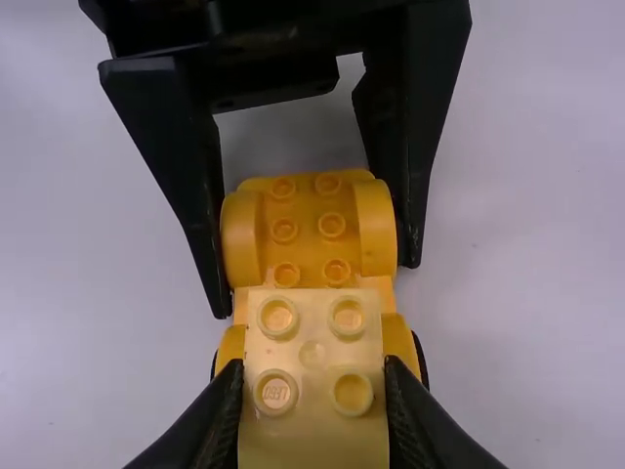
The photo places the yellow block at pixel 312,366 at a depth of 8.7 cm.
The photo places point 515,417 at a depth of 12.2 cm.
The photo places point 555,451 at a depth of 11.8 cm.
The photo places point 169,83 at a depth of 9.4 cm.
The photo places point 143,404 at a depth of 13.1 cm.
